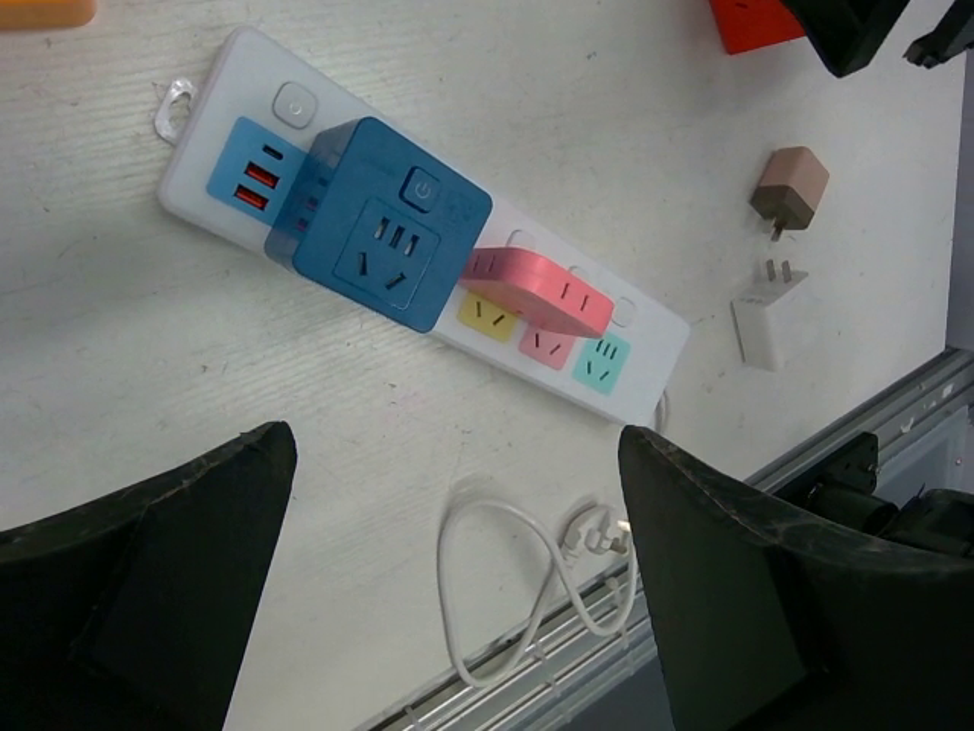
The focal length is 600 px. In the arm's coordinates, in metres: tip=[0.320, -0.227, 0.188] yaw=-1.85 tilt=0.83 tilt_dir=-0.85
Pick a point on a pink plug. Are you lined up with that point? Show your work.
Pink plug: pixel (519, 280)
Where the gripper would land if it went straight down: (289, 342)
Offset right in the image ~ 0.075 m
Offset up in the image ~ 0.031 m
Image right, in the arm's axes = (cos(yaw), sin(yaw)) = (cos(-1.85), sin(-1.85)) = (-0.276, -0.961)
Image up, in the arm's axes = (-sin(yaw), cos(yaw)) = (0.961, -0.276)
Move = offset right * image right + offset up * image up = 0.075 * (-0.276, -0.961) + 0.031 * (0.961, -0.276) = (0.009, -0.081) m
Goal = tip + move = (0.320, -0.227) + (0.009, -0.081) = (0.329, -0.308) m
Length of the move = sqrt(0.009**2 + (-0.081)**2) = 0.081 m
Lined up (within 0.02 m)? 0.081 >= 0.02, so no
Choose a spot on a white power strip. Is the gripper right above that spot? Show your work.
White power strip: pixel (617, 373)
Where the gripper would land if it went straight down: (289, 342)
Offset right in the image ~ 0.185 m
Offset up in the image ~ -0.030 m
Image right, in the arm's axes = (cos(yaw), sin(yaw)) = (cos(-1.85), sin(-1.85)) = (-0.276, -0.961)
Image up, in the arm's axes = (-sin(yaw), cos(yaw)) = (0.961, -0.276)
Move = offset right * image right + offset up * image up = 0.185 * (-0.276, -0.961) + (-0.030) * (0.961, -0.276) = (-0.080, -0.170) m
Goal = tip + move = (0.320, -0.227) + (-0.080, -0.170) = (0.240, -0.397) m
Length of the move = sqrt((-0.080)**2 + (-0.170)**2) = 0.188 m
Lined up (within 0.02 m)? 0.188 >= 0.02, so no
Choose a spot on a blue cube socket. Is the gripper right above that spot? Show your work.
Blue cube socket: pixel (381, 224)
Where the gripper would land if it went straight down: (289, 342)
Offset right in the image ~ 0.014 m
Offset up in the image ~ 0.054 m
Image right, in the arm's axes = (cos(yaw), sin(yaw)) = (cos(-1.85), sin(-1.85)) = (-0.276, -0.961)
Image up, in the arm's axes = (-sin(yaw), cos(yaw)) = (0.961, -0.276)
Move = offset right * image right + offset up * image up = 0.014 * (-0.276, -0.961) + 0.054 * (0.961, -0.276) = (0.048, -0.028) m
Goal = tip + move = (0.320, -0.227) + (0.048, -0.028) = (0.368, -0.255) m
Length of the move = sqrt(0.048**2 + (-0.028)**2) = 0.056 m
Lined up (within 0.02 m)? 0.056 >= 0.02, so no
